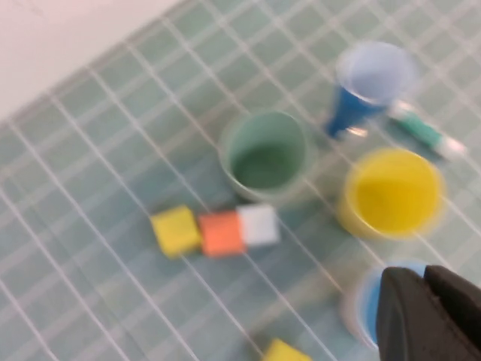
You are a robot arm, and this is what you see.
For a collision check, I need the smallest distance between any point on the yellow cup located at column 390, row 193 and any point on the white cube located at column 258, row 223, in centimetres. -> 5.9
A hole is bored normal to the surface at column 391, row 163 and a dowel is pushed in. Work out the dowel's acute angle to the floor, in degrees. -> 2
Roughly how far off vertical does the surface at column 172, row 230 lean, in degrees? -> 88
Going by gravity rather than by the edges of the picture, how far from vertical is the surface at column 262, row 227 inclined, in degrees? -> 86
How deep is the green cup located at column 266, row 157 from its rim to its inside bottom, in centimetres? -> 8.5
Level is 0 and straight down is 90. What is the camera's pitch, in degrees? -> 71
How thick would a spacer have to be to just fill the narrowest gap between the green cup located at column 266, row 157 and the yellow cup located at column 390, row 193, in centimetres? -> 3.4
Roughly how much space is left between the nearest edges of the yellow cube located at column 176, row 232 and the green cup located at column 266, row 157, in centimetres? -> 4.4
